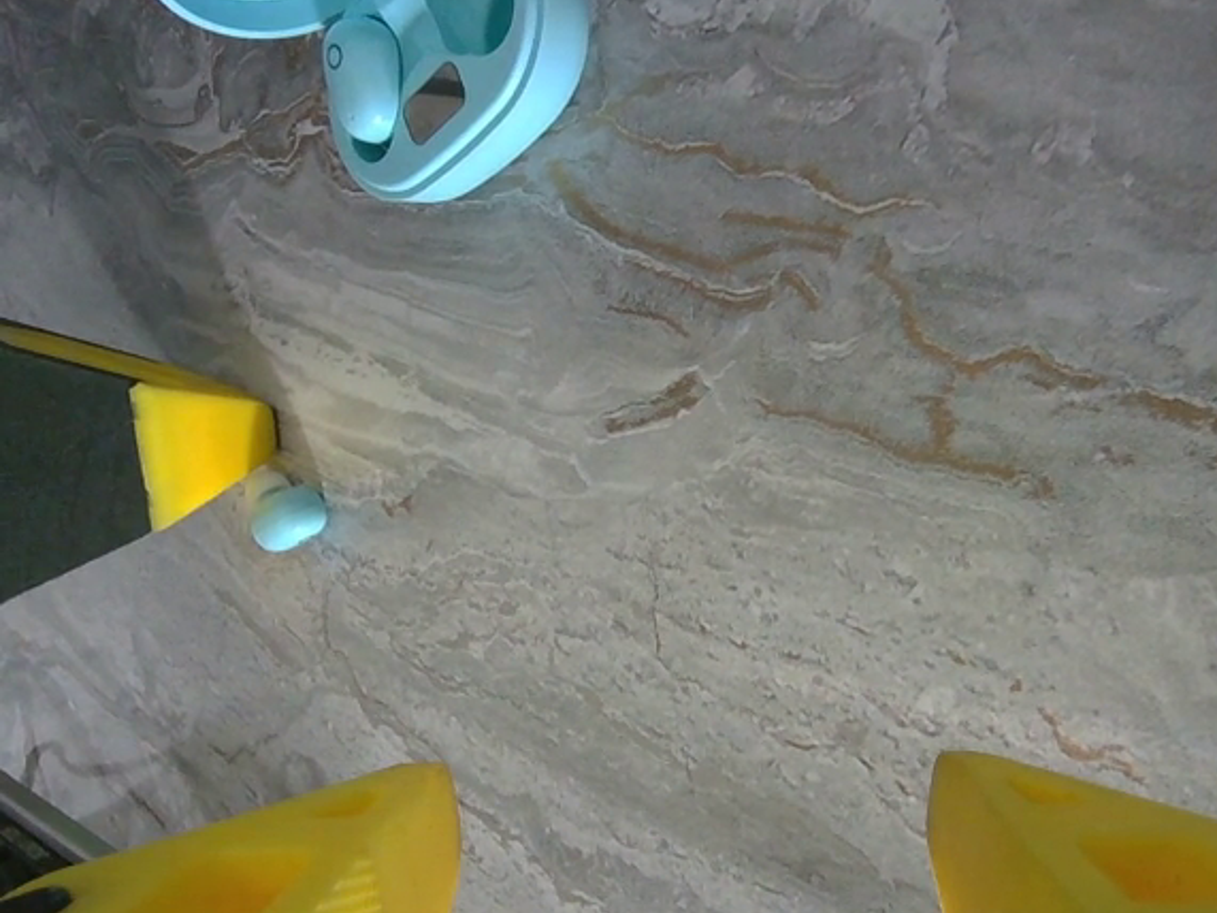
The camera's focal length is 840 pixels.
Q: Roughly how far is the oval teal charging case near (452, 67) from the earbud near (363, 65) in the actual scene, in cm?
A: About 1.8 centimetres, straight-line.
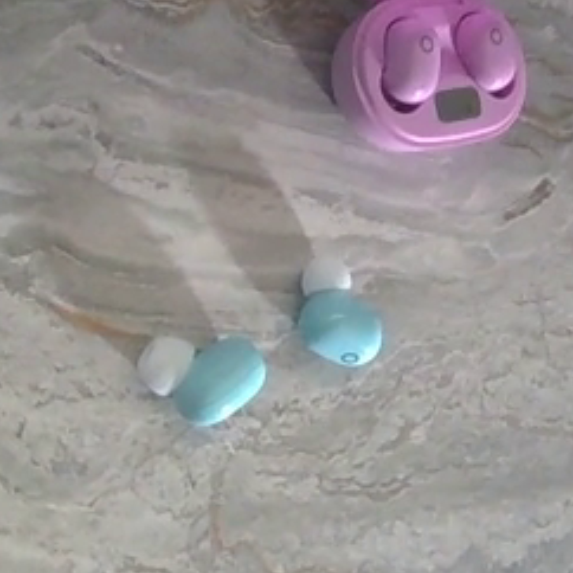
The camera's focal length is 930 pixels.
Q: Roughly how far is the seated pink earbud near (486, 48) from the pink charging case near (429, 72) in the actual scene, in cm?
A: About 2.0 centimetres, straight-line.
